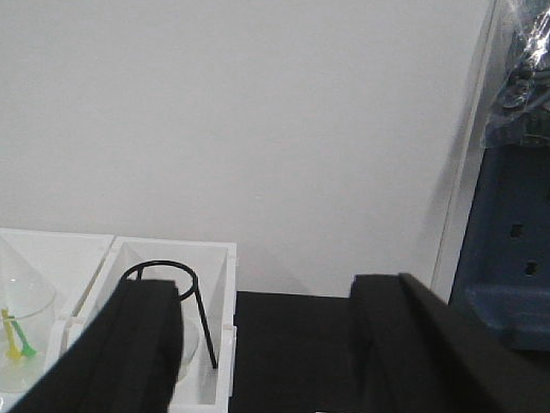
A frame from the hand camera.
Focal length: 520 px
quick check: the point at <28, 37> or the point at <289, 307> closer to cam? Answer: the point at <28, 37>
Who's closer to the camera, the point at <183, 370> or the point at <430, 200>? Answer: the point at <183, 370>
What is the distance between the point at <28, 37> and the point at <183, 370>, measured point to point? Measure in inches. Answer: 17.3 inches
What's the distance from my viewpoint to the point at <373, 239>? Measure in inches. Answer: 29.8 inches
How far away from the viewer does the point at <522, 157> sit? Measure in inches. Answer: 26.6 inches
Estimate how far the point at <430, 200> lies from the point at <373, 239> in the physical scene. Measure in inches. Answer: 3.8 inches
